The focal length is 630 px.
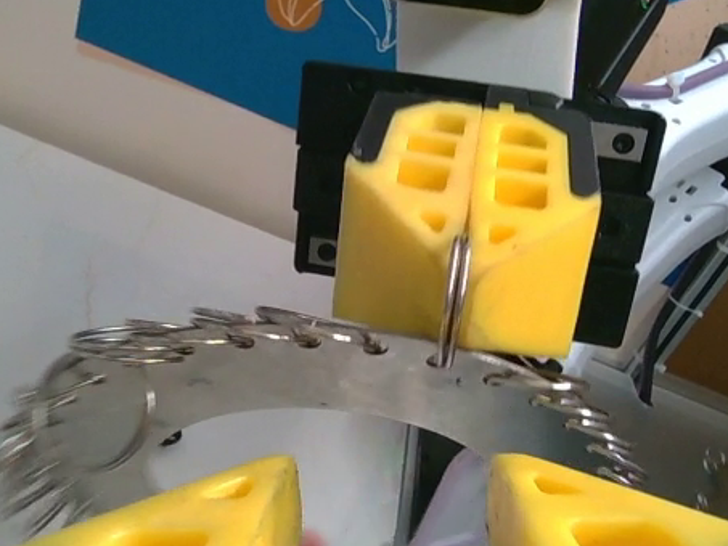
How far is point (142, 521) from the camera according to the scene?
0.074 meters

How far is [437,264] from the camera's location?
10.3 cm

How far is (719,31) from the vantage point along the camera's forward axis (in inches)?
16.86

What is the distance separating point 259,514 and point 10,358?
0.482 m

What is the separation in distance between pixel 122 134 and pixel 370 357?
29.28 inches

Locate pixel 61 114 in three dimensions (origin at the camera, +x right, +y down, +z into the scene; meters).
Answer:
(-0.369, -0.194, 0.774)

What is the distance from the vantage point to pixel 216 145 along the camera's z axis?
0.762 metres

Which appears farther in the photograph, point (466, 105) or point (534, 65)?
point (534, 65)

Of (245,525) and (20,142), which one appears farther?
(20,142)

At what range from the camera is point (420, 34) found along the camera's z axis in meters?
0.172

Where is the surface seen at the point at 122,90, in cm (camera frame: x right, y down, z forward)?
(-28.5, -21.7, 74.8)

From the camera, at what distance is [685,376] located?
0.975 meters

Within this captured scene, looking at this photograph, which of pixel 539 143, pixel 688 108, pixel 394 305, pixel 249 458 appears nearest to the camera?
pixel 394 305

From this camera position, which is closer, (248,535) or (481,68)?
(248,535)

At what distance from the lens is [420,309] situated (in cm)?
10.8

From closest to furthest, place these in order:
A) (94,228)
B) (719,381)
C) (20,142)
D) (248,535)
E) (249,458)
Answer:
(248,535), (249,458), (94,228), (20,142), (719,381)

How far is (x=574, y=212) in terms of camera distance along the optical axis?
0.371ft

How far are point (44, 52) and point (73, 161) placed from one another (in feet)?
0.436

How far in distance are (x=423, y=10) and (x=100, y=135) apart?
2.314 ft

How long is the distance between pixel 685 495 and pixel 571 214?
0.643 meters

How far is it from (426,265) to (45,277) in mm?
549

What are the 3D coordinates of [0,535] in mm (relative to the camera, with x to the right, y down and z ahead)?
(-211, 153, 377)

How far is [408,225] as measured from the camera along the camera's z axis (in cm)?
10.8
